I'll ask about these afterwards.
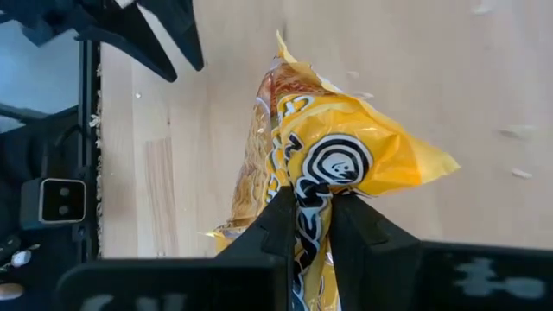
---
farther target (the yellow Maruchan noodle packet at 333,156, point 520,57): point 520,57
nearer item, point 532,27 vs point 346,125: point 346,125
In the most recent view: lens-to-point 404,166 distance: 8.5cm
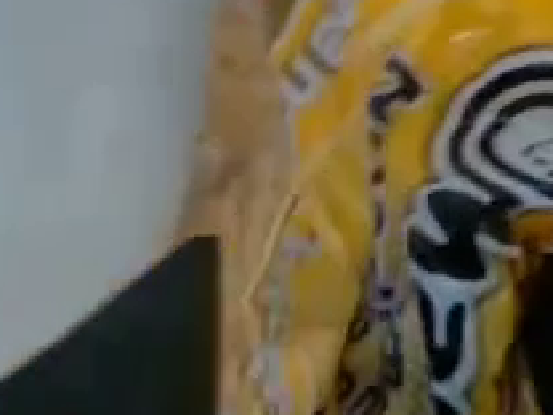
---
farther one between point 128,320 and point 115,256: point 115,256
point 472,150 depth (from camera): 8.7cm
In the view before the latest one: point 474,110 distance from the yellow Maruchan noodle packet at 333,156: 20.2cm
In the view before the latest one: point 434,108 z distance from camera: 23.2cm
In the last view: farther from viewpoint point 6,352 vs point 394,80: point 6,352
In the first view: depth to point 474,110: 22.4cm
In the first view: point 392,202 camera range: 22.9cm
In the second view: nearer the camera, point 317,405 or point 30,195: point 317,405
